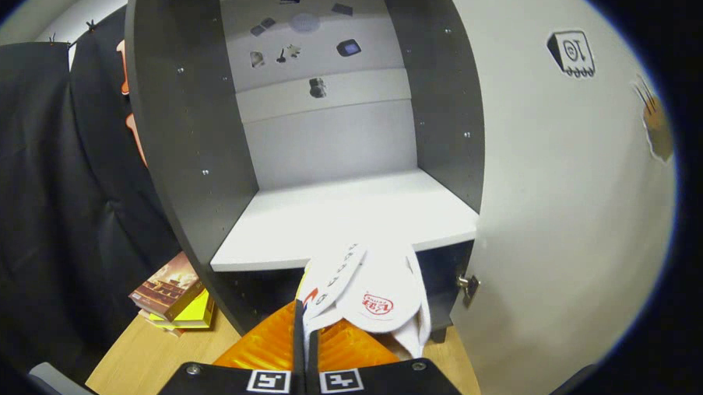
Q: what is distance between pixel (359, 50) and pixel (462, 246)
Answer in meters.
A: That's roughly 0.438 m.
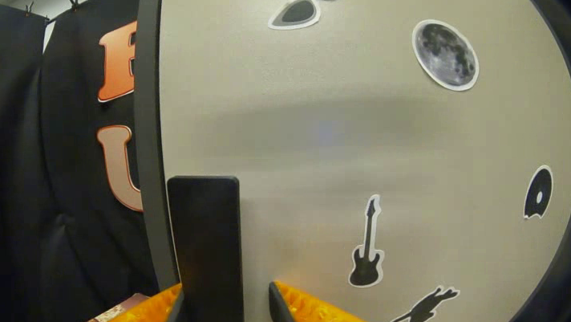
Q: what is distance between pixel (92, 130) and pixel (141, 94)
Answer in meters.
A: That's roughly 0.733 m.
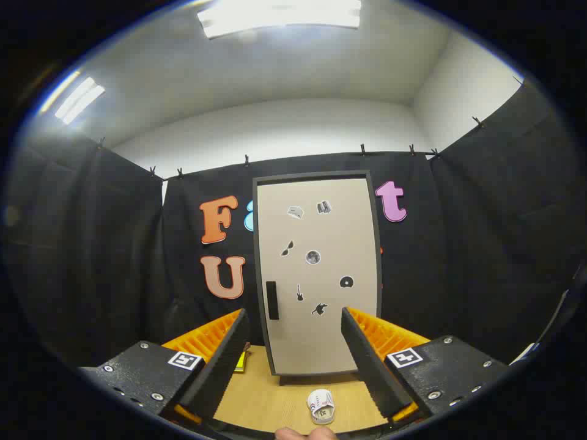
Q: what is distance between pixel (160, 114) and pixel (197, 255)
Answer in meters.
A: That's roughly 2.227 m.
